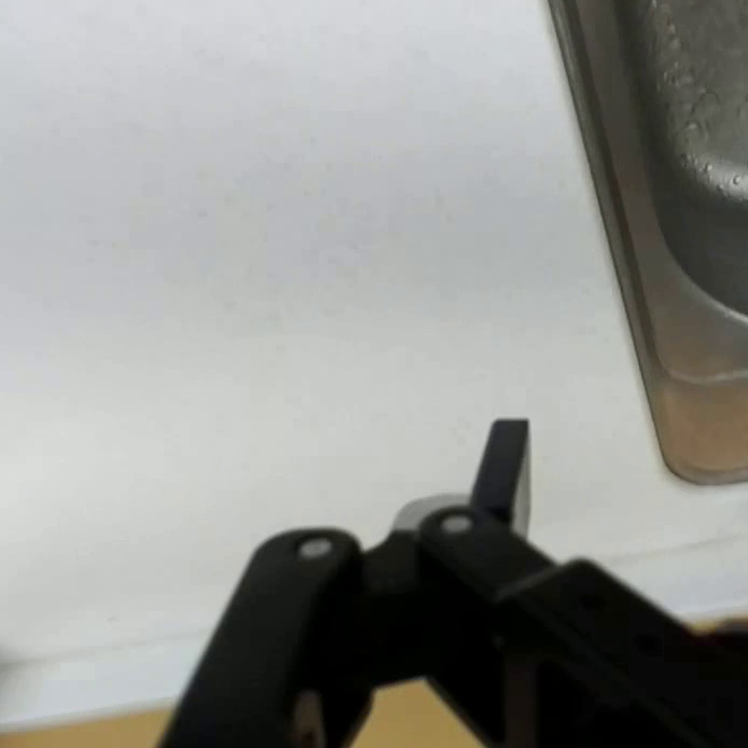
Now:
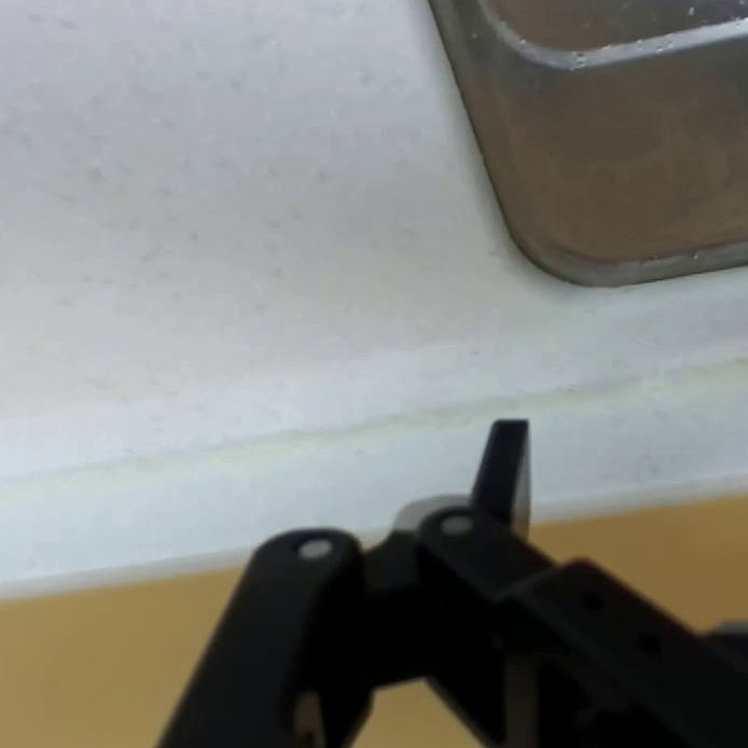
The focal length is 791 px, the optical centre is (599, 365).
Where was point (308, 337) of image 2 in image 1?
[547, 517]
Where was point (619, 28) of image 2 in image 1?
[727, 365]
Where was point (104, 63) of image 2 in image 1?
[486, 392]
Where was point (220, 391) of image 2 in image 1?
hidden
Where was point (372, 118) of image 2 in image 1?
[606, 411]
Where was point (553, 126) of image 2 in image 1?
[691, 408]
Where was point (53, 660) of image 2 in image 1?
[392, 713]
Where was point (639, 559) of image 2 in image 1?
hidden
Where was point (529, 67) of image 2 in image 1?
[682, 383]
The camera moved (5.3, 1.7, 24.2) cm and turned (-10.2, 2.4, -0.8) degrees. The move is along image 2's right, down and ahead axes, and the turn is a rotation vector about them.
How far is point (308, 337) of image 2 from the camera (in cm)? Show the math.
In image 1: (547, 517)
Lens distortion: small
With the camera's turn undone = (547, 517) rotated by (10.2, -2.4, 0.8) degrees = (514, 374)
Shift in x = 514 - 308 = 206 px
Pixels from centre = 514 - 599 = -85 px
Depth = (focal length * move right - pixels from centre * move ahead) / shift = (791 * 5.3 - (-85) * 24.2) / 206 = (4192.3 - (-2057)) / 206 = 6249.3 / 206 = 30.3 cm
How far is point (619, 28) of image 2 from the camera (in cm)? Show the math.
In image 1: (727, 365)
Lens distortion: small
With the camera's turn undone = (727, 365) rotated by (10.2, -2.4, 0.8) degrees = (696, 225)
Shift in y = 225 - 28 = 197 px
Pixels from centre = 225 - 365 = -140 px
Depth = (focal length * move down - pixels from centre * move ahead) / shift = (791 * 1.7 - (-140) * 24.2) / 197 = (1344.7 - (-3388)) / 197 = 4732.7 / 197 = 24.0 cm
